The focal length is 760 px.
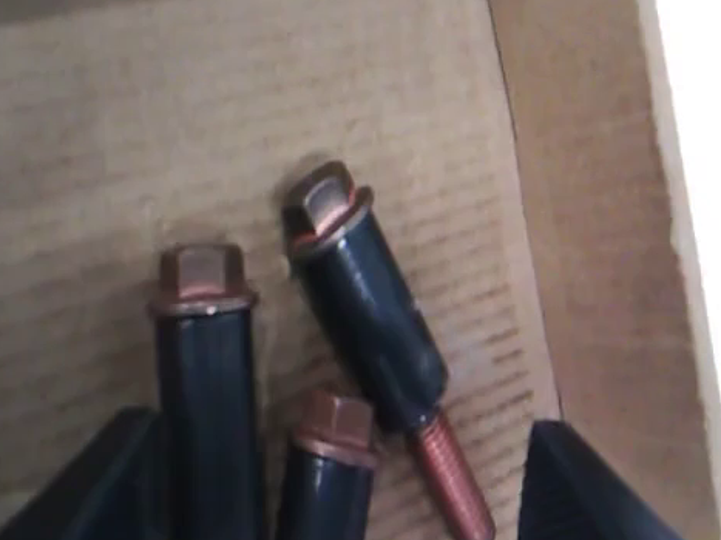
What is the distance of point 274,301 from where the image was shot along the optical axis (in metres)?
0.138

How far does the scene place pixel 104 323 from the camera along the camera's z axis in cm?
12.4

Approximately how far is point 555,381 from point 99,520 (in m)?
0.107

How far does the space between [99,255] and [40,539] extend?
5.2cm

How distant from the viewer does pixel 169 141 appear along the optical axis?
0.423 ft

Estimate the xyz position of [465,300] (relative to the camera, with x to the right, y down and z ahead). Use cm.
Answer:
(2.2, 0.6, 15.8)

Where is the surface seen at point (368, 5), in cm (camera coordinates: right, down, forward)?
(0.1, -5.1, 14.6)

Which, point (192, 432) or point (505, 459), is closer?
point (192, 432)

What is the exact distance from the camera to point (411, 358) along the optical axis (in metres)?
0.135

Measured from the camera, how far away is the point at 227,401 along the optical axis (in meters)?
0.118

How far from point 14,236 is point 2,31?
32 millimetres

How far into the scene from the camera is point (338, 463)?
0.123 m

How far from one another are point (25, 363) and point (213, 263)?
33 millimetres

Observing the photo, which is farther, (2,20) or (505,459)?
(505,459)

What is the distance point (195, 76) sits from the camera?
131 millimetres

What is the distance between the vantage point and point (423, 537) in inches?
6.06
